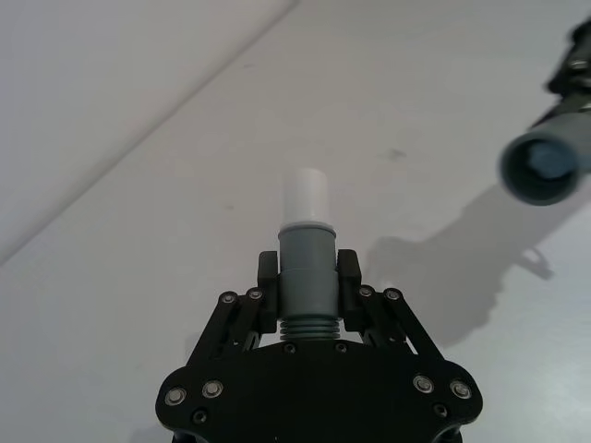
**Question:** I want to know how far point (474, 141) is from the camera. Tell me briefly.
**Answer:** Point (474, 141) sits 38.9 centimetres from the camera.

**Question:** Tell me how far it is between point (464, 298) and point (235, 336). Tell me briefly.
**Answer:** distance from point (464, 298) to point (235, 336) is roughly 20.9 centimetres

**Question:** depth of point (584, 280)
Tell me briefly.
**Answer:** The camera is separated from point (584, 280) by 27.6 centimetres.

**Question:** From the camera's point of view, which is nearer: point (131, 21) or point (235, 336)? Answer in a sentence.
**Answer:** Of point (131, 21) and point (235, 336), the one in front from the camera's view is point (235, 336).

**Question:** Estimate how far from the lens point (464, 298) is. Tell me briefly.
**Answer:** The photo places point (464, 298) at a depth of 26.8 centimetres.

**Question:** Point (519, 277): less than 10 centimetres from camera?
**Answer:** No.

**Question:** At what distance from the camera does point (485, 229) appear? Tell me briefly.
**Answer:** Point (485, 229) is at a depth of 30.9 centimetres.

